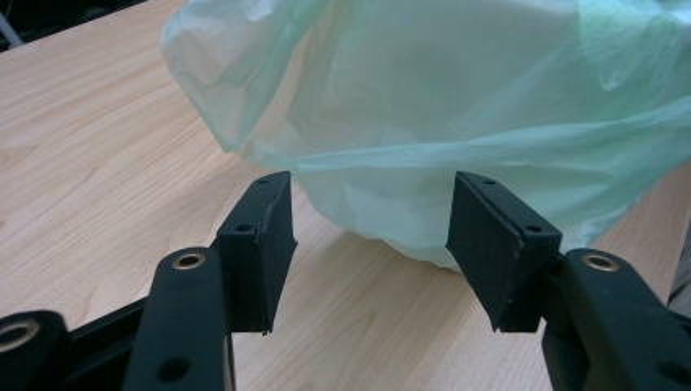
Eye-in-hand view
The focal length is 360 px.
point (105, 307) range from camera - 7.9 in
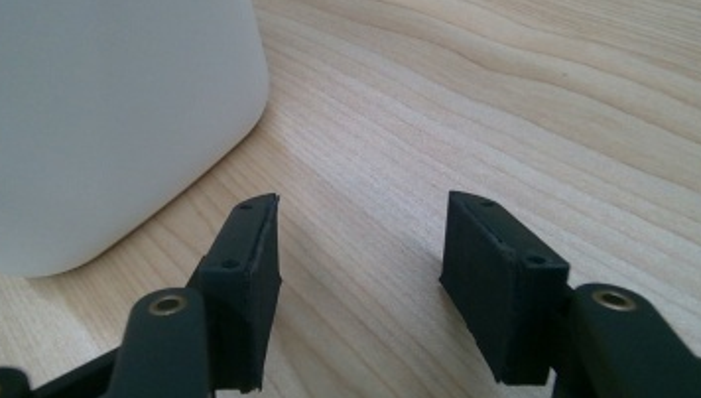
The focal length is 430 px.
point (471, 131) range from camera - 5.4 in
